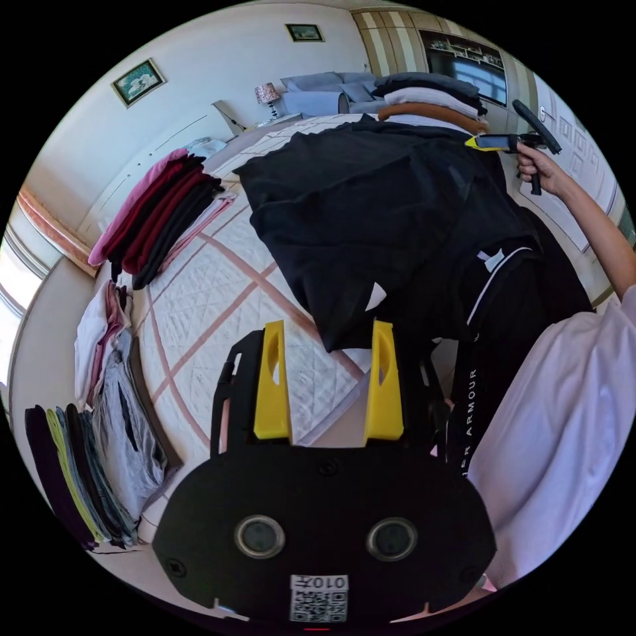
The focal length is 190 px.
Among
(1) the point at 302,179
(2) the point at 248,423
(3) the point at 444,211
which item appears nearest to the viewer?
(2) the point at 248,423

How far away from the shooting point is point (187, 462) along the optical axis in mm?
175

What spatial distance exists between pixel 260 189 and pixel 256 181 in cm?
7.2

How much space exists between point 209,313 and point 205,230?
26.0 cm

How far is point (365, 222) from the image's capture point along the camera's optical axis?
23.9cm

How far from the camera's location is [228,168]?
57.5 centimetres

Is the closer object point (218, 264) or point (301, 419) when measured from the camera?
point (301, 419)

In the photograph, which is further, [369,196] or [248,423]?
[369,196]

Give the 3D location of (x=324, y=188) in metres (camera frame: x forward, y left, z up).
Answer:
(0.288, -0.007, 0.250)

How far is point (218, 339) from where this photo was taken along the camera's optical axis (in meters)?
0.222

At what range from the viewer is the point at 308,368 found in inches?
7.50

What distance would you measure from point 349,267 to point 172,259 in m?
0.444

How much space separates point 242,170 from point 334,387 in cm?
68.8

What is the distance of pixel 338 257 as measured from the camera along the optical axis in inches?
8.67

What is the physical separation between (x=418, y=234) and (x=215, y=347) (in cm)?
32.1

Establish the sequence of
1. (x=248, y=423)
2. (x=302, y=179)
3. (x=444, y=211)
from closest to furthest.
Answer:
(x=248, y=423)
(x=444, y=211)
(x=302, y=179)

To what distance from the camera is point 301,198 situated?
0.883 ft

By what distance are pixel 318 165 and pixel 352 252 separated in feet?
0.998

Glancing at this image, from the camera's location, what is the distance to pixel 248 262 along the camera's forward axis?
25.7 cm

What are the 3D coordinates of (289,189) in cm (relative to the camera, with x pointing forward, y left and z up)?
(31.7, 6.4, 27.4)

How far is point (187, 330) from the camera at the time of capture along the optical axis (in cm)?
24.4

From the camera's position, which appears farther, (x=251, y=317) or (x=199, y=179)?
(x=199, y=179)

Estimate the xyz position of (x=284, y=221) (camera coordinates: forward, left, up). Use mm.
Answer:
(254, 54, 156)
